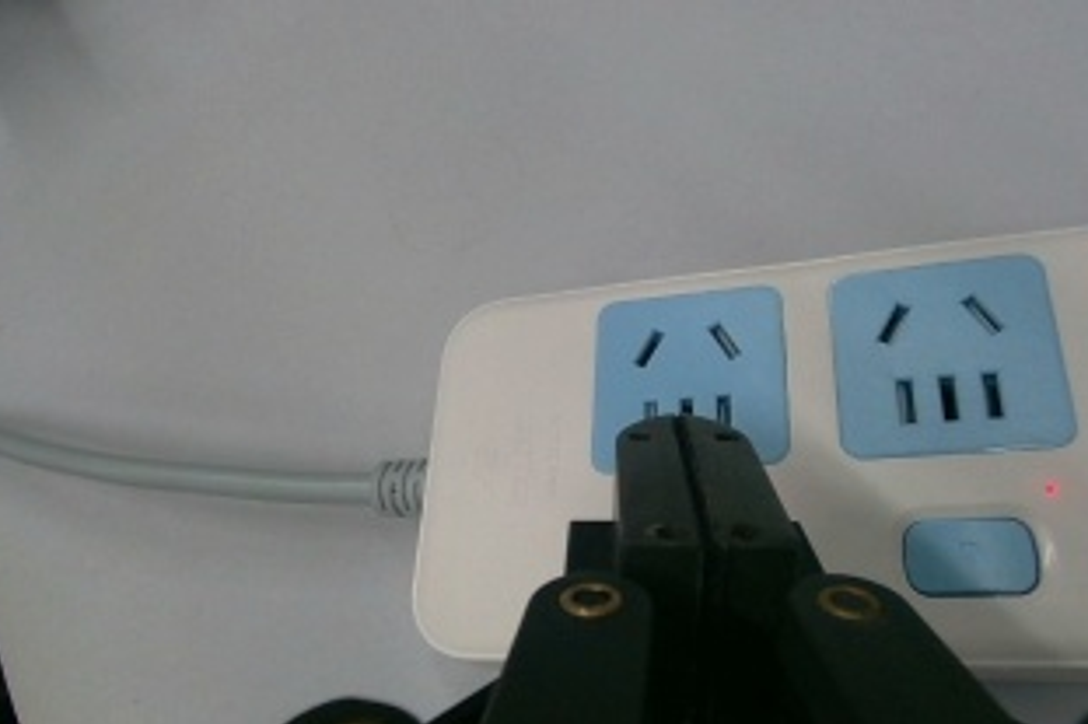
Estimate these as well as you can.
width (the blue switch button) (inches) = 0.4
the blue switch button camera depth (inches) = 4.3
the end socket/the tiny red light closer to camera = tiny red light
